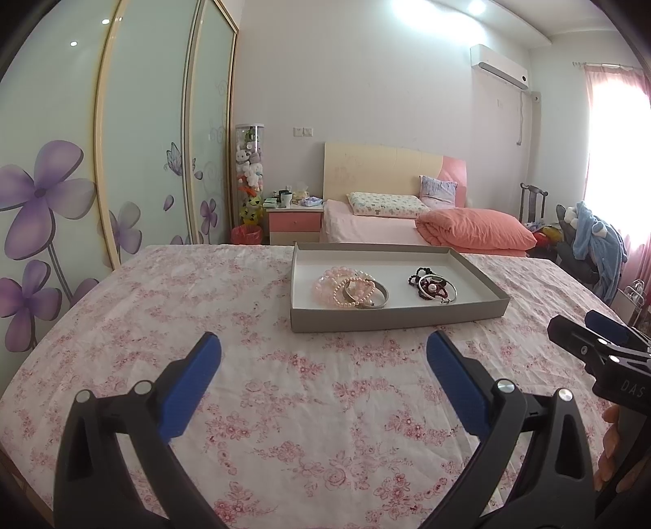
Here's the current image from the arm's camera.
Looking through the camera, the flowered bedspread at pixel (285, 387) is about 0.216 m away.
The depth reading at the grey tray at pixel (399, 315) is 0.286 m.
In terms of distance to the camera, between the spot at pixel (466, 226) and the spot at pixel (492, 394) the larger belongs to the spot at pixel (466, 226).
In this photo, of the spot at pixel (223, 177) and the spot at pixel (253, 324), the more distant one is the spot at pixel (223, 177).
